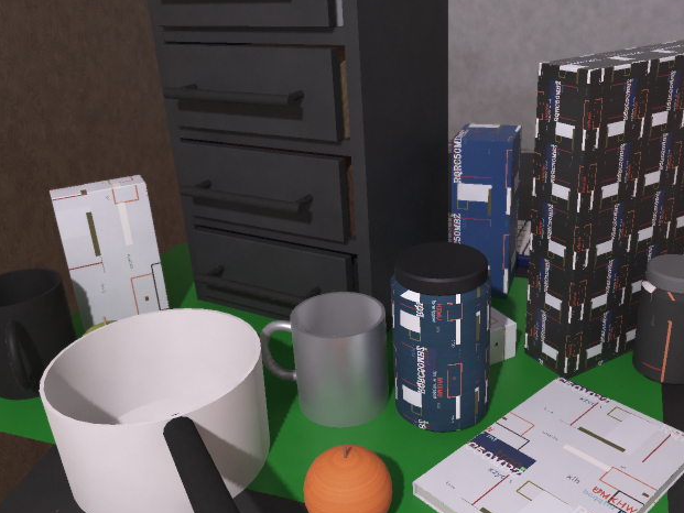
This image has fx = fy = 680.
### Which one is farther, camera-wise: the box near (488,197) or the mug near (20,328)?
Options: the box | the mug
the box

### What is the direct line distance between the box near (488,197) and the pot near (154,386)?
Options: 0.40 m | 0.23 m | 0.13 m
0.40 m

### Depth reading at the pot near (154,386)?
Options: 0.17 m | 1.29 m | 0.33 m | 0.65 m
0.65 m

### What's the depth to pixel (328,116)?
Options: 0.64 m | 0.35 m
0.64 m

